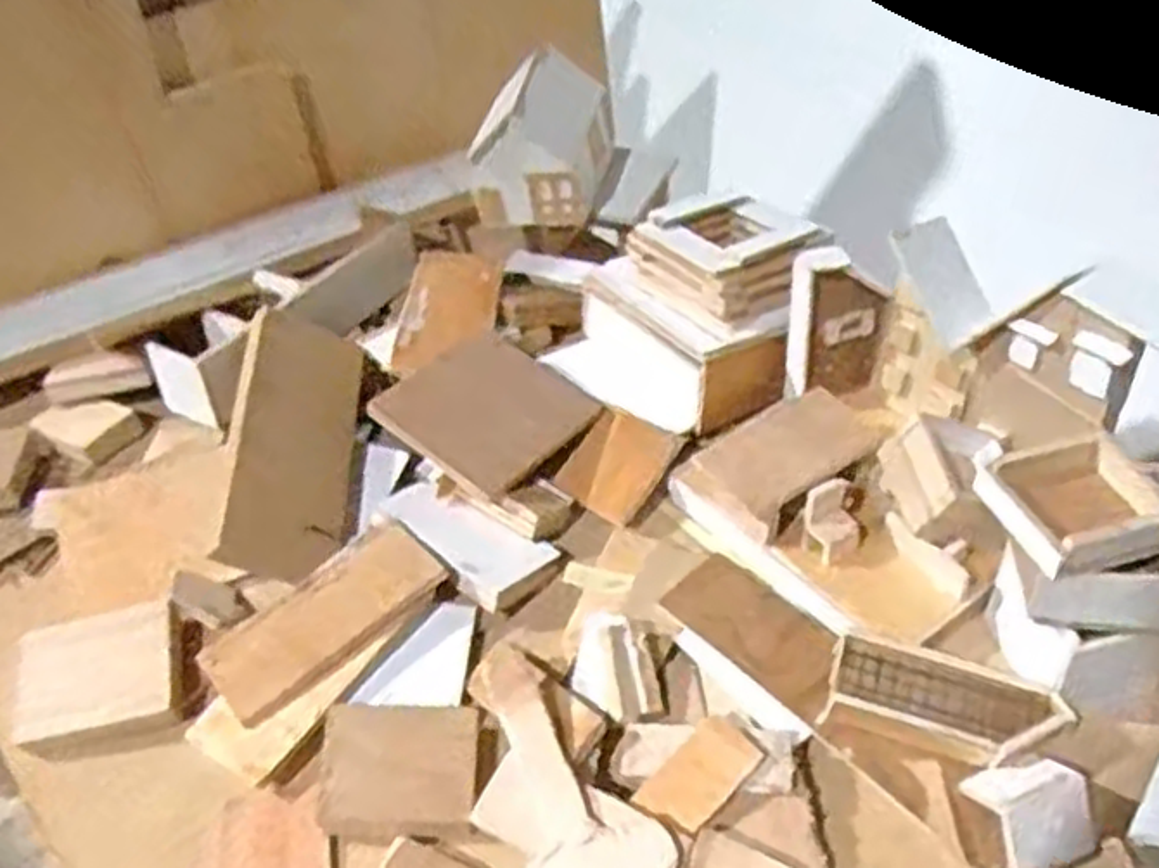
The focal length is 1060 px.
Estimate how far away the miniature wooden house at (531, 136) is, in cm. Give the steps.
Edge pixels: (539, 48), (539, 226)
Real size ≈ 12.4 cm
Size in the image = 226 − 48 = 178 px
Depth = focal length × real size / size in the image = 1060 × 12.4 / 178 = 73.8 cm
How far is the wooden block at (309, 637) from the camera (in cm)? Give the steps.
Edge pixels: (217, 694), (425, 547)
Real size ≈ 13.5 cm
Size in the image = √((425 − 217)² + (694 − 547)²) = 255 px
Depth = focal length × real size / size in the image = 1060 × 13.5 / 255 = 56.1 cm
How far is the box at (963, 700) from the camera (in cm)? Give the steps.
Edge pixels: (834, 661), (1075, 722)
Real size ≈ 11.9 cm
Size in the image = √((1075 − 834)² + (722 − 661)²) = 249 px
Depth = focal length × real size / size in the image = 1060 × 11.9 / 249 = 50.7 cm
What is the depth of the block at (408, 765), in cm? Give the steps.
Edge pixels: (319, 774), (476, 774)
Real size ≈ 7.5 cm
Size in the image = 476 − 319 = 157 px
Depth = focal length × real size / size in the image = 1060 × 7.5 / 157 = 50.6 cm
